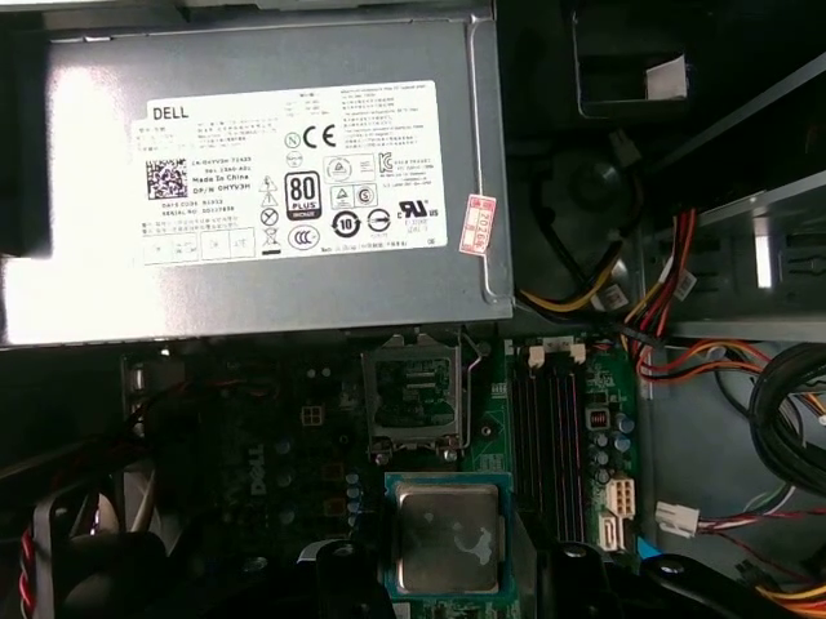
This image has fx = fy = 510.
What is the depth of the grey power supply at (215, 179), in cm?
12.8
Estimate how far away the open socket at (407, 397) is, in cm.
26.7
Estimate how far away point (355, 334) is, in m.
0.266
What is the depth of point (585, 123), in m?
0.134
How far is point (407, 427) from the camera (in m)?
0.265
